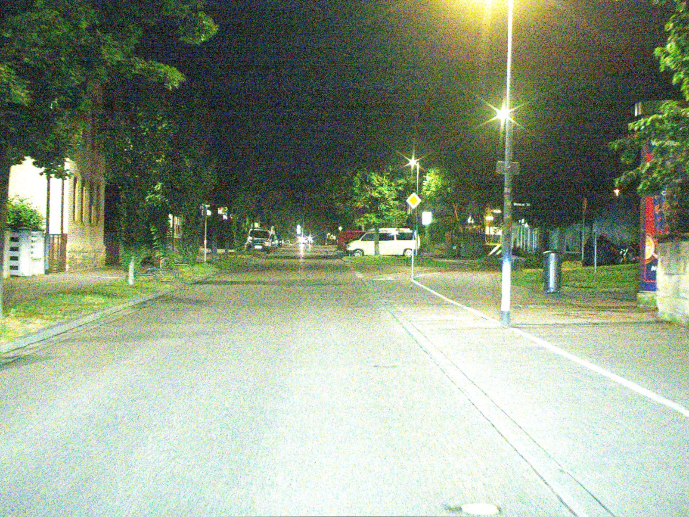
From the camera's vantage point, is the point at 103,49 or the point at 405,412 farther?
the point at 103,49

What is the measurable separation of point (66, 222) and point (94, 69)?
1220 inches

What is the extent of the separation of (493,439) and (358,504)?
116 inches

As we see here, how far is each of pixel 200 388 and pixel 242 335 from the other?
8.21m

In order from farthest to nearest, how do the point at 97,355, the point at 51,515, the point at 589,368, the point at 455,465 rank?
the point at 97,355, the point at 589,368, the point at 455,465, the point at 51,515

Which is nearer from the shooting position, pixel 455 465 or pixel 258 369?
pixel 455 465

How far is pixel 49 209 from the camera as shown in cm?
5344

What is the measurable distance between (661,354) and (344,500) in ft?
34.3

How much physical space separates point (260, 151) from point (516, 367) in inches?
2097

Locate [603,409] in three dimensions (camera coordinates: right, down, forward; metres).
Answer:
(2.24, 1.30, 12.78)

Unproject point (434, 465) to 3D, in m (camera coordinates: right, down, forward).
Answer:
(0.62, 1.41, 10.15)

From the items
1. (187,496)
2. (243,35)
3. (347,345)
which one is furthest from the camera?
(243,35)

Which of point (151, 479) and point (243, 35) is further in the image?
point (243, 35)

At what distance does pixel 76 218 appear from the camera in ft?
175

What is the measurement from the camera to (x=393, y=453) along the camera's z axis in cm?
1062

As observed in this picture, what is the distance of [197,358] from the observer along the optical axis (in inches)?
739

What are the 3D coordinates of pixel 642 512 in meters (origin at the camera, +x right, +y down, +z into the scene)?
(1.63, 1.38, 8.10)

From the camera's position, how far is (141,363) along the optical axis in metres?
17.9

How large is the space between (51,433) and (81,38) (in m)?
10.1

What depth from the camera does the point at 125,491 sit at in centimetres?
891

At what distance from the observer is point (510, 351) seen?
19157mm

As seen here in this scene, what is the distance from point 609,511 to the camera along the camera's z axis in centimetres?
826

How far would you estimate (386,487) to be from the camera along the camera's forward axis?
357 inches
